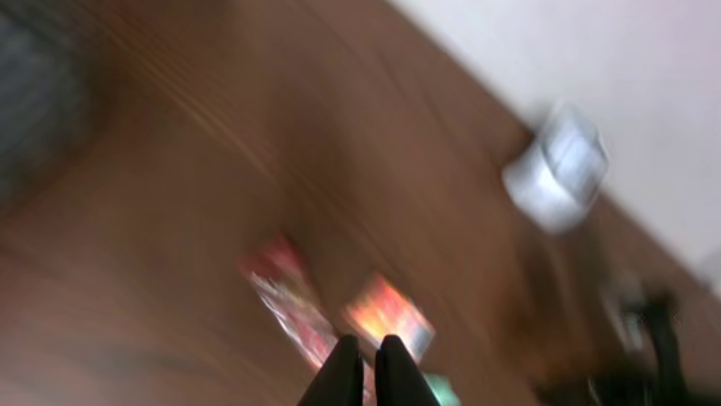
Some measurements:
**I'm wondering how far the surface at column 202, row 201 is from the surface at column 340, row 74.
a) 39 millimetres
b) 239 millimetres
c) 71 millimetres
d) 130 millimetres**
b)

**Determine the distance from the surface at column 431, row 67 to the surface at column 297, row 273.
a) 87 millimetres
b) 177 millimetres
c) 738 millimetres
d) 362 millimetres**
d)

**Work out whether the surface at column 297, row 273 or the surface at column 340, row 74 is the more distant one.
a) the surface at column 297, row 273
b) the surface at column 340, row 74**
b)

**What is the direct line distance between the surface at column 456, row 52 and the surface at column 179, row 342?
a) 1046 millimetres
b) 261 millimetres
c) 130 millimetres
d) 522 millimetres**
d)

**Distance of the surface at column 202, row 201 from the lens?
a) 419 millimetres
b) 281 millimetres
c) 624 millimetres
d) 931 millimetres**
a)

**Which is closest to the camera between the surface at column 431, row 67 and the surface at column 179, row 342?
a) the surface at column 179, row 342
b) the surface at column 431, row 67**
a)

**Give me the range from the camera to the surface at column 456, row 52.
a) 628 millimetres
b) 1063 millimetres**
a)

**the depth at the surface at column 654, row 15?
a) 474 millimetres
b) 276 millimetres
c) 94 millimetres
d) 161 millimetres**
a)

